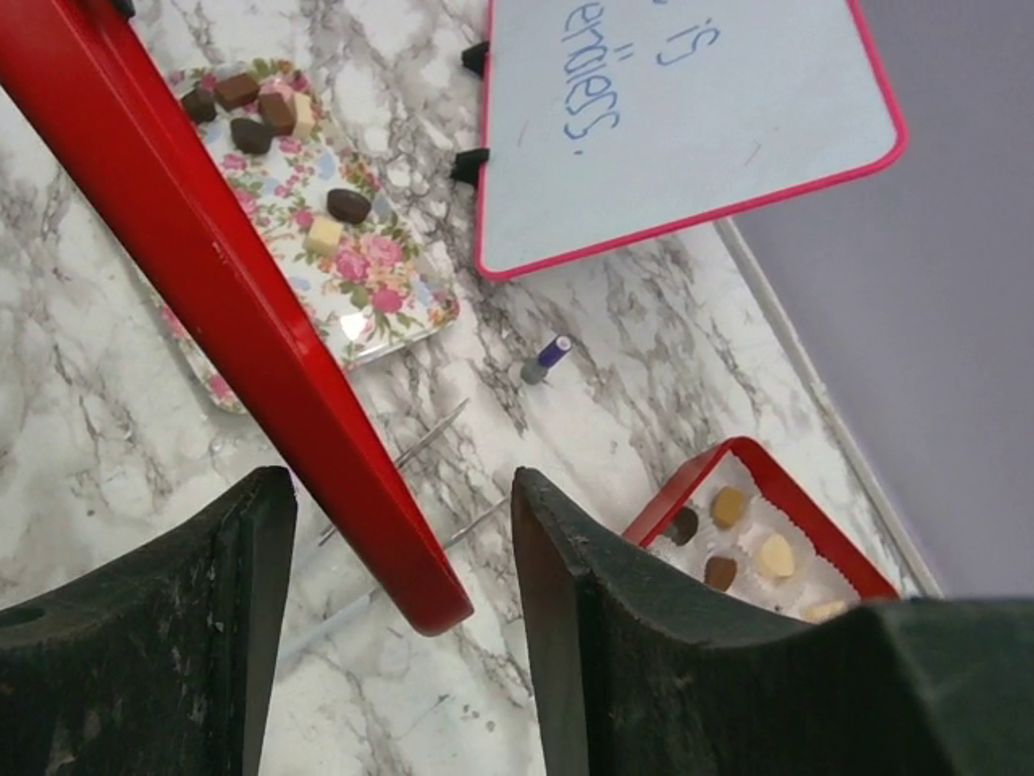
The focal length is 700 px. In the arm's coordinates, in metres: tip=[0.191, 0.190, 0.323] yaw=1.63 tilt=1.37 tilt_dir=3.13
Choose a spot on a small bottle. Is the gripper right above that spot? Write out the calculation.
Small bottle: pixel (538, 364)
Spot straight below the gripper: (238, 662)
Offset right in the picture ≈ 0.201 m
Offset up in the picture ≈ 0.225 m
Picture right, in the arm's axes = (cos(yaw), sin(yaw)) = (cos(1.63), sin(1.63)) = (-0.059, 0.998)
Picture up, in the arm's axes = (-sin(yaw), cos(yaw)) = (-0.998, -0.059)
Move = offset right · picture right + offset up · picture up = 0.201 · (-0.059, 0.998) + 0.225 · (-0.998, -0.059) = (-0.236, 0.187) m
New position = tip + move = (0.191, 0.190) + (-0.236, 0.187) = (-0.045, 0.377) m
Distance to move = √((-0.236)² + 0.187²) = 0.301 m
Lined up (within 0.02 m)? 0.301 ≥ 0.02, so no
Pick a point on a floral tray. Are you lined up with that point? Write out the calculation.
Floral tray: pixel (377, 299)
Spot straight below the gripper: (238, 662)
Offset right in the picture ≈ 0.074 m
Offset up in the picture ≈ 0.271 m
Picture right, in the arm's axes = (cos(yaw), sin(yaw)) = (cos(1.63), sin(1.63)) = (-0.059, 0.998)
Picture up, in the arm's axes = (-sin(yaw), cos(yaw)) = (-0.998, -0.059)
Move = offset right · picture right + offset up · picture up = 0.074 · (-0.059, 0.998) + 0.271 · (-0.998, -0.059) = (-0.275, 0.058) m
New position = tip + move = (0.191, 0.190) + (-0.275, 0.058) = (-0.084, 0.248) m
Distance to move = √((-0.275)² + 0.058²) = 0.281 m
Lined up (within 0.02 m)? 0.281 ≥ 0.02, so no
